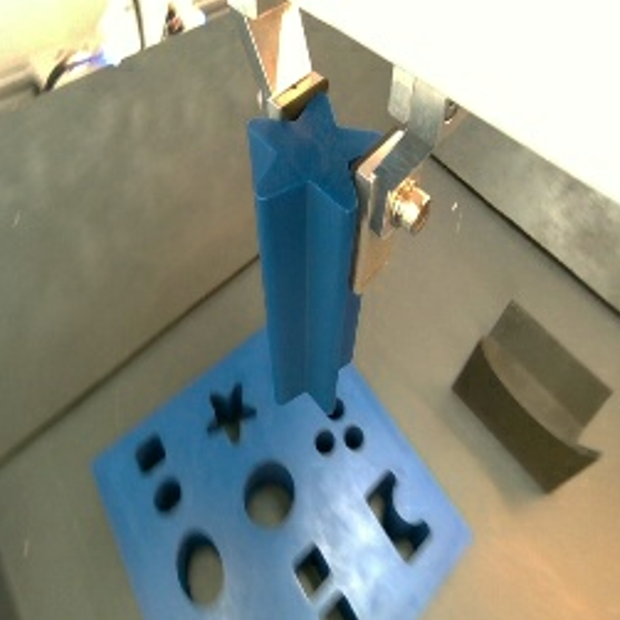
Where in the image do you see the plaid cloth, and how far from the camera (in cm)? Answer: I don't see the plaid cloth anywhere in the frame.
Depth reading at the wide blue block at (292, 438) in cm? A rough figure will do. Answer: The wide blue block at (292, 438) sits about 35 cm away.
